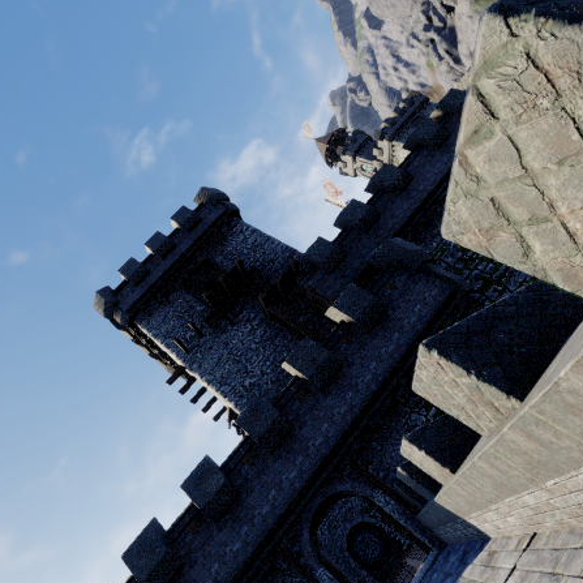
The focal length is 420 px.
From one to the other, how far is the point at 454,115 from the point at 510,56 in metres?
27.7

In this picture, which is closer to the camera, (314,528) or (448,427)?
(448,427)

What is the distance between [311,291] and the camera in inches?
843

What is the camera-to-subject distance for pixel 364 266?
21870 mm

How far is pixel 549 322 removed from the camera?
13.4ft

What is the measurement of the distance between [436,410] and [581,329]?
13.1 meters

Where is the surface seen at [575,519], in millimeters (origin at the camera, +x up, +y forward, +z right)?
(-2241, 4182, 2751)

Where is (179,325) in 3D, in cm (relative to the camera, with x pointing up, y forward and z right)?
(-211, 2480, -691)

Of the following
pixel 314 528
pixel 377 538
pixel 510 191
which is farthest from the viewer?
pixel 377 538

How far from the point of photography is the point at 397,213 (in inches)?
918

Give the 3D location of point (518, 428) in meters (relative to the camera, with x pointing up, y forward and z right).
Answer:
(-1.12, 3.47, 1.81)

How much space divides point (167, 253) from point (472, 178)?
26718 mm

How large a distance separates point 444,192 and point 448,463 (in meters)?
19.5

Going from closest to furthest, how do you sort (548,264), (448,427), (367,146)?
1. (548,264)
2. (448,427)
3. (367,146)

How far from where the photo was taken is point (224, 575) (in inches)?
513

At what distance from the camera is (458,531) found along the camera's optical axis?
30.8ft

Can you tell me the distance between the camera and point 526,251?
8.00 ft

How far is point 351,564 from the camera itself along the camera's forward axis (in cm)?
2782

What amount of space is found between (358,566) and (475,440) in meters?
26.0

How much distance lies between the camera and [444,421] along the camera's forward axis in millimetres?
7526

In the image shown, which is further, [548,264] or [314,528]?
[314,528]

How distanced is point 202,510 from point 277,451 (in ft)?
10.8

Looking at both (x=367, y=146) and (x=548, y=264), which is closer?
(x=548, y=264)
